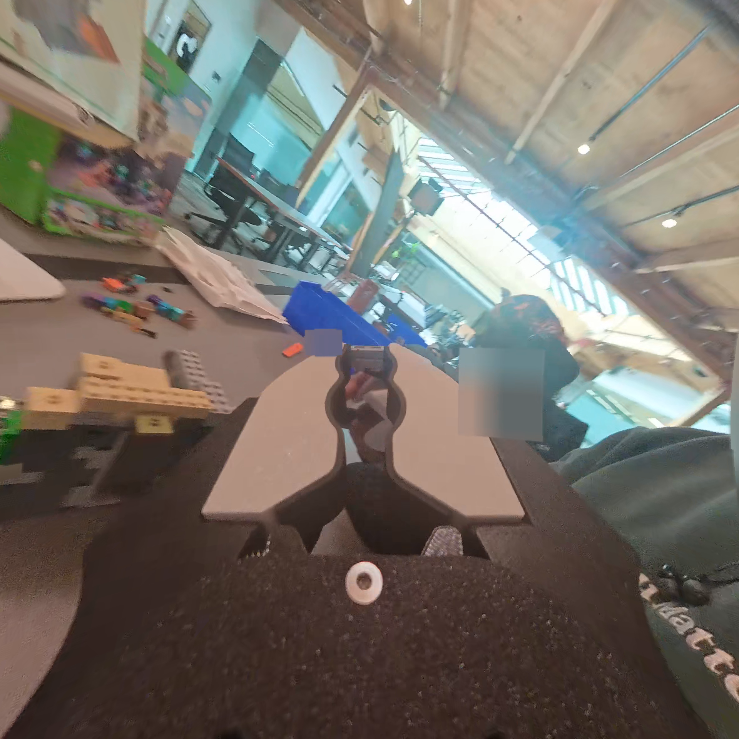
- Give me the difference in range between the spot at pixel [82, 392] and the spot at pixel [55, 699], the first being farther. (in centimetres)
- About 11 centimetres.
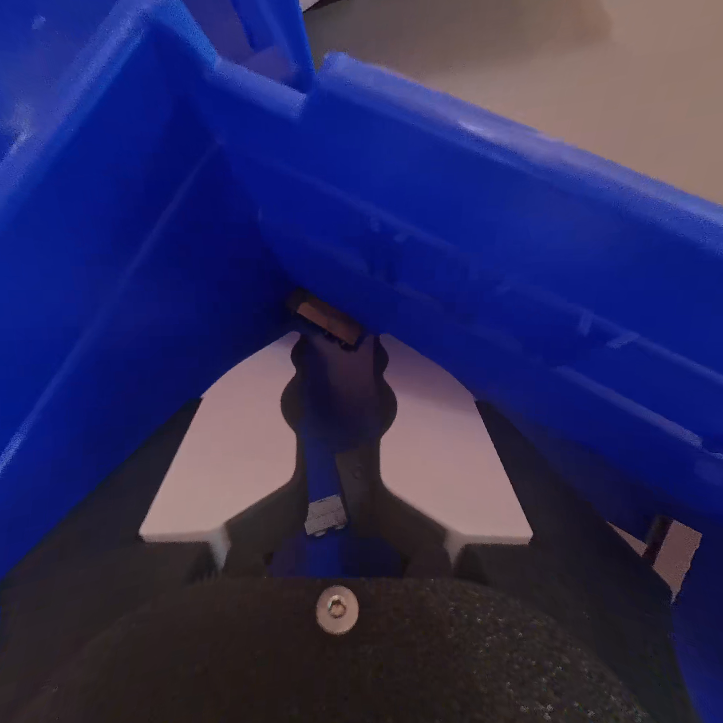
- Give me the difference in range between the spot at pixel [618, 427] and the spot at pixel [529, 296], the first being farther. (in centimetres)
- About 3 centimetres.
